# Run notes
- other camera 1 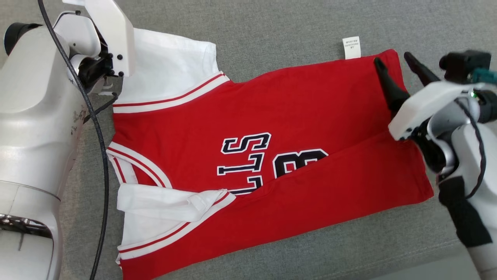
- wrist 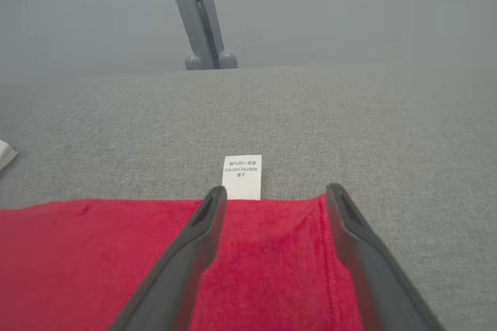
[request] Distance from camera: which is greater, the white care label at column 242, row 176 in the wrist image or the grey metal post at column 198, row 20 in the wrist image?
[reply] grey metal post
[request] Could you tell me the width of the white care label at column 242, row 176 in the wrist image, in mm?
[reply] 25
